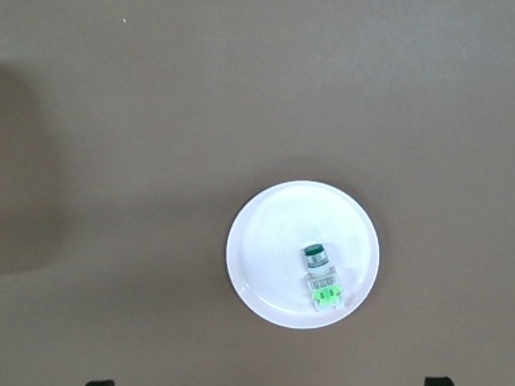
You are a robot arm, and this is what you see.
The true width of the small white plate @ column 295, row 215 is eighteen centimetres.
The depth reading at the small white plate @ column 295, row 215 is sixty-three centimetres.
